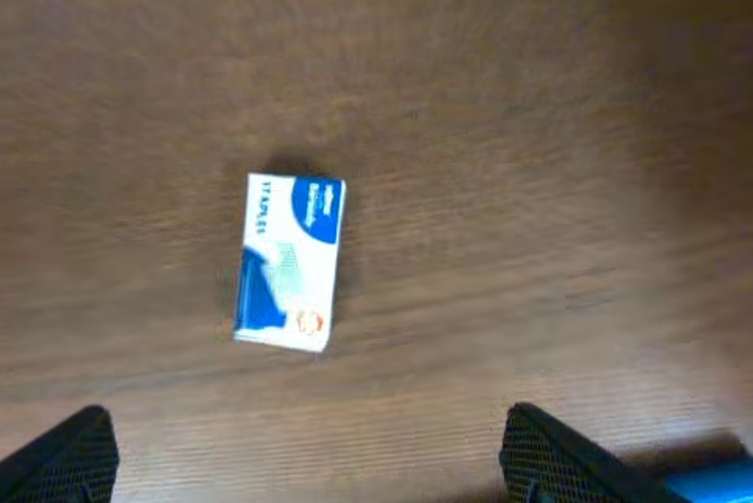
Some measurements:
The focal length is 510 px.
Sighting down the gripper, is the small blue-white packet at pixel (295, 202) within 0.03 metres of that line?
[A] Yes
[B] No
A
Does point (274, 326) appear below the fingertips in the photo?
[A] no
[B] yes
A
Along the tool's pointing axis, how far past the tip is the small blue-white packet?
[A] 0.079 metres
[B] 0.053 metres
A
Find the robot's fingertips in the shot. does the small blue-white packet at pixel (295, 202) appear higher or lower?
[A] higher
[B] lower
A
